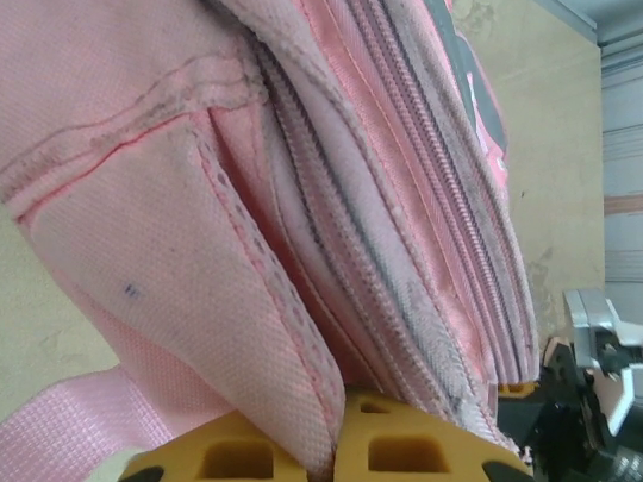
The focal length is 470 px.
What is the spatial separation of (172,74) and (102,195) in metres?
0.021

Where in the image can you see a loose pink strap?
(45,450)

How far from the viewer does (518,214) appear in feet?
1.755

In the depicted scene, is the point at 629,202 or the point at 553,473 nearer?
the point at 553,473

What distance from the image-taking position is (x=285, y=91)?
0.071 m

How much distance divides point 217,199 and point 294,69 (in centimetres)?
2.2

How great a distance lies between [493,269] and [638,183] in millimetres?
751

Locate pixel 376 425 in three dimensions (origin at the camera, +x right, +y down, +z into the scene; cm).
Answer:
(0.9, 2.9, 7.3)

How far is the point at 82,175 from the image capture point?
6.9cm

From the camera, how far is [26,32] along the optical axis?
7.3 centimetres

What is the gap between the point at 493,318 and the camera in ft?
0.297

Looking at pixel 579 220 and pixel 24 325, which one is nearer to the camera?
pixel 24 325

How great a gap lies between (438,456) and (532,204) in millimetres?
548

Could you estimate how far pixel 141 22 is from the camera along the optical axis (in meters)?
0.071

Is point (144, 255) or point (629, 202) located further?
point (629, 202)

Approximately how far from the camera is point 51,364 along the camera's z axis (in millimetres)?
247

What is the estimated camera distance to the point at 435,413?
8.1cm

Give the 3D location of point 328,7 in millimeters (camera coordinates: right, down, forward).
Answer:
(1, -37, 73)
